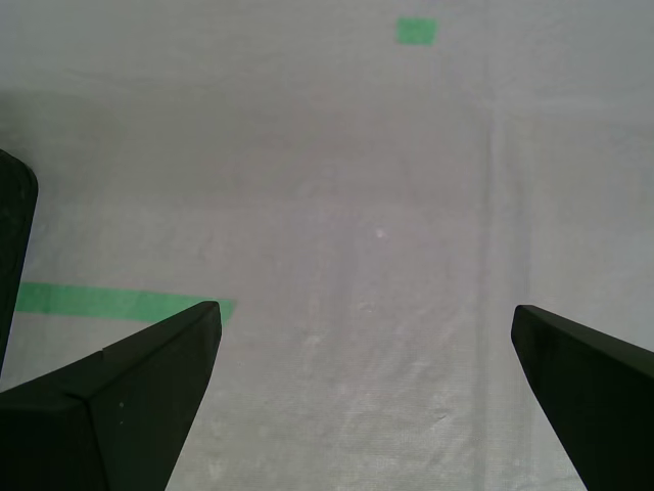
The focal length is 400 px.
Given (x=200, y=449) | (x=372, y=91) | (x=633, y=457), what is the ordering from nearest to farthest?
(x=633, y=457), (x=200, y=449), (x=372, y=91)

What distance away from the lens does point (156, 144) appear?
0.266m

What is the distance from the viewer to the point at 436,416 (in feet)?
0.820

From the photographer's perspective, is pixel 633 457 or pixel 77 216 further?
pixel 77 216

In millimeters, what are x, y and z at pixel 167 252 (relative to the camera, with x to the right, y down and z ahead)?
(-109, 3, 257)

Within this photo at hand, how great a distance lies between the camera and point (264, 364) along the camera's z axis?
24.9 cm

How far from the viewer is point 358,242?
0.263 meters

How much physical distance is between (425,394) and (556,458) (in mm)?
95

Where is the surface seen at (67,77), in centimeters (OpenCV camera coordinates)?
(-18.5, -11.8, 27.0)

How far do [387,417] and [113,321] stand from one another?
18.4cm

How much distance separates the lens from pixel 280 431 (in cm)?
24.4

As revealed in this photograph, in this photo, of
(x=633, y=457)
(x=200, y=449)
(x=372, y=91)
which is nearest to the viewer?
(x=633, y=457)

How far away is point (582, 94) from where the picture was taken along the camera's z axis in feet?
0.933

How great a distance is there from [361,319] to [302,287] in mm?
43

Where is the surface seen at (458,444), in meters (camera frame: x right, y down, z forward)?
(0.079, 0.125, 0.249)

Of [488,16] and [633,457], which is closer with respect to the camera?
[633,457]

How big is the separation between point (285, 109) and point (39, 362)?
22.7cm

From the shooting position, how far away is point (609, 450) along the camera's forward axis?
0.243ft

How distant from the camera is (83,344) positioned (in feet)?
0.807

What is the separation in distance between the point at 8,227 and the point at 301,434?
222 millimetres

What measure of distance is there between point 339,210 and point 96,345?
0.583 ft

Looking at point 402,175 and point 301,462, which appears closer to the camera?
point 301,462

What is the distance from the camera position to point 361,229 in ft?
0.866
